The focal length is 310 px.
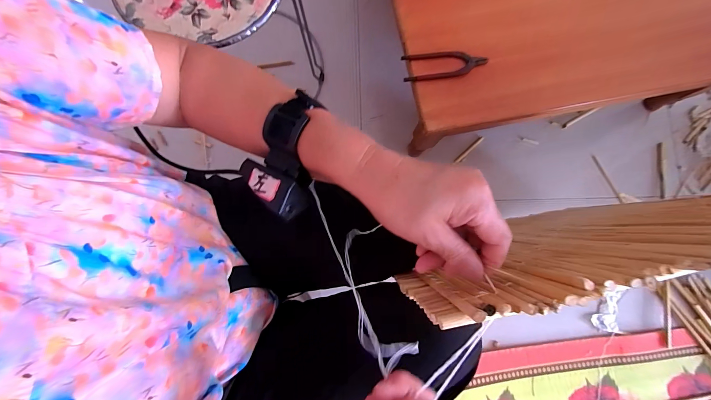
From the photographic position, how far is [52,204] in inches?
6.90

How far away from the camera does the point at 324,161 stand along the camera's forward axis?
0.766ft

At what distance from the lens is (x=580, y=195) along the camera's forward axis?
76.0cm

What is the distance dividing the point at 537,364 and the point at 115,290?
2.623ft

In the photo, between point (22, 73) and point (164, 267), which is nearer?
point (22, 73)

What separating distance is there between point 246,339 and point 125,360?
176mm

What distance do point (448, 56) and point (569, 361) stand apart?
27.77 inches

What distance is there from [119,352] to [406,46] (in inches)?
23.01

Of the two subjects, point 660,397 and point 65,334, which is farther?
point 660,397

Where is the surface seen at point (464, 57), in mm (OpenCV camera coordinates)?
(195, -256, 548)

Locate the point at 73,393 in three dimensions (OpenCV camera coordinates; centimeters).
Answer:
(-14.7, 10.1, 16.0)

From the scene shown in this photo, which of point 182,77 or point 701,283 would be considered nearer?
point 182,77

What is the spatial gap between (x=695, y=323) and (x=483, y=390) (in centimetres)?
51.5

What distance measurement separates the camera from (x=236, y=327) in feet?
1.119

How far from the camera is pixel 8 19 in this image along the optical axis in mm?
167

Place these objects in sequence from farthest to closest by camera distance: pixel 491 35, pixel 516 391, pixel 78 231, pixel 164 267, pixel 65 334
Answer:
pixel 516 391
pixel 491 35
pixel 164 267
pixel 78 231
pixel 65 334

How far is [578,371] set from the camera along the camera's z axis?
2.224 ft

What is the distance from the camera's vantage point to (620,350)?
0.687 m

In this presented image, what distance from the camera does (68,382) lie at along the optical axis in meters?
0.160

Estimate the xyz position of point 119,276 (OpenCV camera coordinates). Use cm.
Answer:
(-15.9, 5.1, 20.6)

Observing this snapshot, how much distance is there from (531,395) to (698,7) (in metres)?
0.833

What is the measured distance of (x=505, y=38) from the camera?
0.563 metres

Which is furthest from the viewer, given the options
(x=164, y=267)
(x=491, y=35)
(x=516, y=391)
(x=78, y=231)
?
(x=516, y=391)
